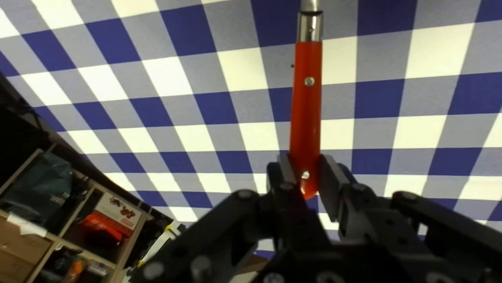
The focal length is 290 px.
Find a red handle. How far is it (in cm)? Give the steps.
Position in the image: (306, 113)
Endpoints: (291, 119), (320, 120)
Apparent size = √((320 - 291)² + (120 - 119)²) = 29 px
Actual size ≈ 1.6 cm
Distance from the camera = focal length × actual size / apparent size = 290 × 1.6 / 29 = 16.0 cm
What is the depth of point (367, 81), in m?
0.26
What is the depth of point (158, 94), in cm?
32.1
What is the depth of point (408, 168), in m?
0.33
